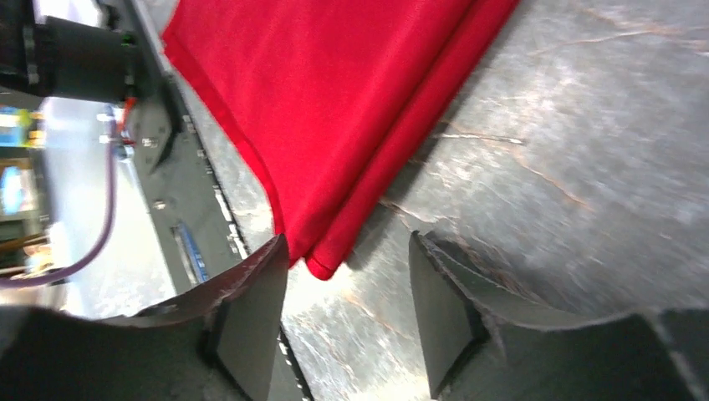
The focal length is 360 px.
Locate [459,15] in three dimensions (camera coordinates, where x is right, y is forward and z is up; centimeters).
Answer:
(3.6, 12.1, 6.3)

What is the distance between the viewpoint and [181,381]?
0.197 feet

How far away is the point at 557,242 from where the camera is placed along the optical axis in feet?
0.387

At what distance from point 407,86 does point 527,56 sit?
0.133ft

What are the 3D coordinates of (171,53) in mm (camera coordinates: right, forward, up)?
(-143, 284, 117)

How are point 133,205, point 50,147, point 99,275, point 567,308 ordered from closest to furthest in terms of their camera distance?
point 567,308, point 133,205, point 99,275, point 50,147

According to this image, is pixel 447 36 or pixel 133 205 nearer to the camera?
pixel 447 36

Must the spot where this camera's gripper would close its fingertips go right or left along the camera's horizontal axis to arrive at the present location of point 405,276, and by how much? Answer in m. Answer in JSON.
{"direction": "right", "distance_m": 0.025}

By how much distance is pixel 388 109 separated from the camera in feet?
0.450

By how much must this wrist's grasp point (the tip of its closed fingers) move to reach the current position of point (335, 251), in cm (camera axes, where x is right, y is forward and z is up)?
(-0.6, 1.8, -0.6)

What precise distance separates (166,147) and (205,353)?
273 mm

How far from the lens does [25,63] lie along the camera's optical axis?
257mm

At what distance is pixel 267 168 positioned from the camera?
0.215 metres

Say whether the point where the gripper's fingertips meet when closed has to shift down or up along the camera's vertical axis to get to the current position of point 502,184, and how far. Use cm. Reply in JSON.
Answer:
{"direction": "up", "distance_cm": 2.3}

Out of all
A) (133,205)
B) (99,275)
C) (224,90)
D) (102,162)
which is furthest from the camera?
(99,275)

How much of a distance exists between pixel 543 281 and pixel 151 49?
342mm

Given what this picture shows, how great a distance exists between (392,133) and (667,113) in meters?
0.082

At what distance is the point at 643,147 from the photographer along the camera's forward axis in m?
0.101

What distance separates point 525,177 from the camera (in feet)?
0.403

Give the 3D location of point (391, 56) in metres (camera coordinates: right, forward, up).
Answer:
(0.014, 0.131, 0.053)

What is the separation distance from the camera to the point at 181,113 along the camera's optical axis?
287 millimetres

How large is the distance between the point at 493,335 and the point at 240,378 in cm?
6.0

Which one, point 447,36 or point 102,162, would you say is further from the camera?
point 102,162

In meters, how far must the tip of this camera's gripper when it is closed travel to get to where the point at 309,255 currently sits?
0.035

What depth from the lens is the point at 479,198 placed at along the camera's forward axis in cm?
13.4

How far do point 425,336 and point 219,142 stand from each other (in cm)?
19.9

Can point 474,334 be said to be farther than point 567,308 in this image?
No
